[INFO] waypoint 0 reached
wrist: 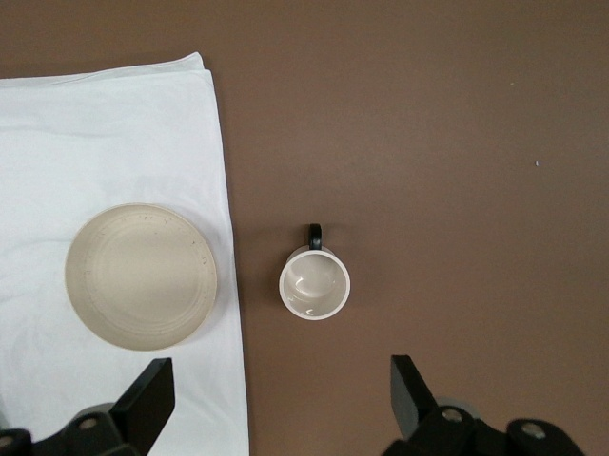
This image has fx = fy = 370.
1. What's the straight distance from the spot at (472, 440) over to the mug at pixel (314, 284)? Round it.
Roughly 48 centimetres
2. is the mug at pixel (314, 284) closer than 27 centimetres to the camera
Nope
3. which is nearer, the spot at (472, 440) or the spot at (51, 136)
The spot at (472, 440)
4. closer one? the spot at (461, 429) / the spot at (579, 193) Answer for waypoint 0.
The spot at (461, 429)
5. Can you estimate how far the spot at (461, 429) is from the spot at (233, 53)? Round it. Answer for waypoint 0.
Roughly 56 centimetres
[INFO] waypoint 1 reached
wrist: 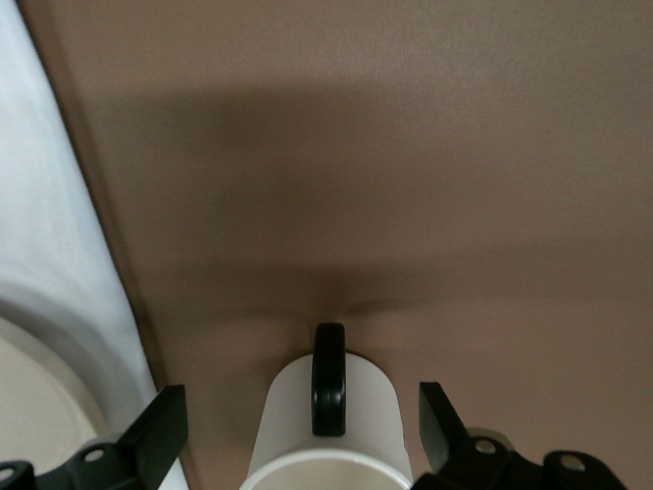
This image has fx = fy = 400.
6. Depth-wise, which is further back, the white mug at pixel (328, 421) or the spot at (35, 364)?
The spot at (35, 364)
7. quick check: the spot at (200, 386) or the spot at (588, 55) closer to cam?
The spot at (588, 55)
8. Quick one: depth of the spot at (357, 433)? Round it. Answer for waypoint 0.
Roughly 61 centimetres
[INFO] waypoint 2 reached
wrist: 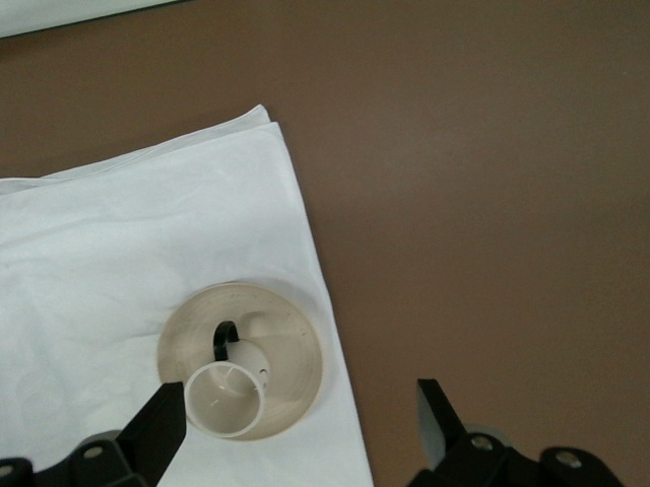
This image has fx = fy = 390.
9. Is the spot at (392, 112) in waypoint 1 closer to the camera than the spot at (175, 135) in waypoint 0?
Yep
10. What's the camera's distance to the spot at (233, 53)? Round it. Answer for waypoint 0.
Roughly 54 centimetres
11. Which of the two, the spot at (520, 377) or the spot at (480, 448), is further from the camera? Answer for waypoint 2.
The spot at (520, 377)
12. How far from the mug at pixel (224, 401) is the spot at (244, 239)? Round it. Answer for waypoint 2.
Roughly 23 centimetres
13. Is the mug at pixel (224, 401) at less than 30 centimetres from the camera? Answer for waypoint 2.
Nope
